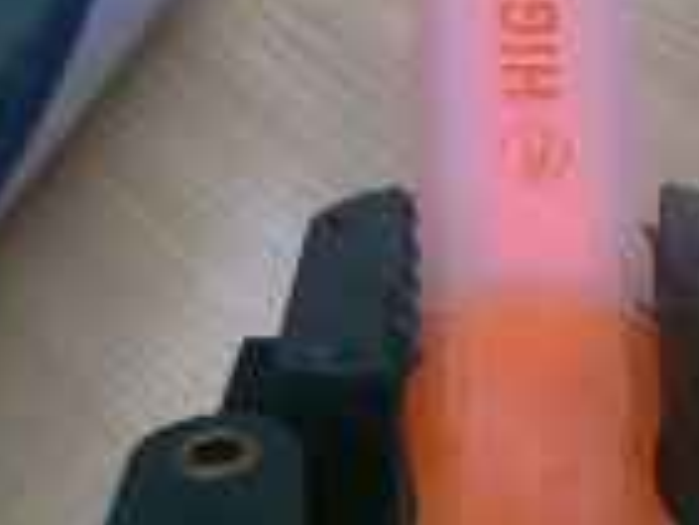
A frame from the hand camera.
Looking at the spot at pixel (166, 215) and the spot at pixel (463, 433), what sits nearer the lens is the spot at pixel (463, 433).
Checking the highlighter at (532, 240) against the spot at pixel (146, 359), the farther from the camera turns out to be the spot at pixel (146, 359).
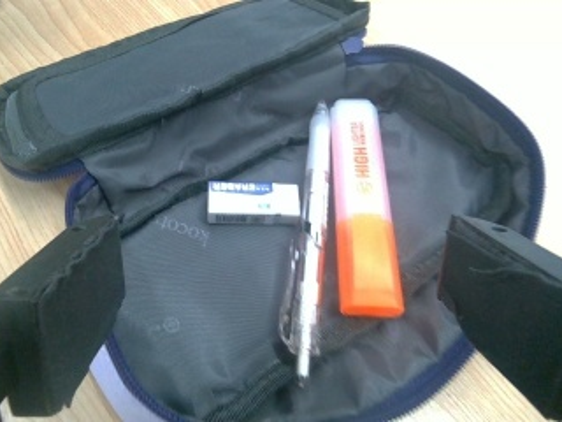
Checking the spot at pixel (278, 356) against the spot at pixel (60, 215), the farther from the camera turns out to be the spot at pixel (60, 215).
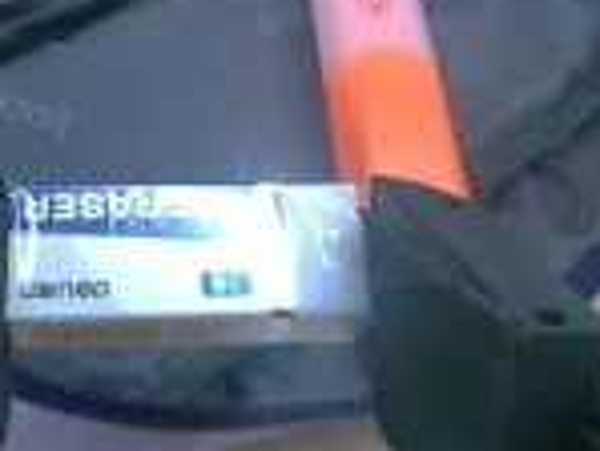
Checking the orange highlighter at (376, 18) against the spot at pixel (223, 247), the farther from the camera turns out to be the orange highlighter at (376, 18).
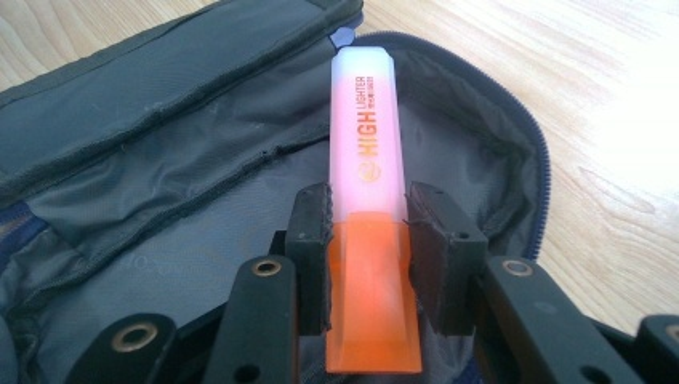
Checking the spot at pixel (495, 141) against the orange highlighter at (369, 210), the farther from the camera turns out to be the spot at pixel (495, 141).
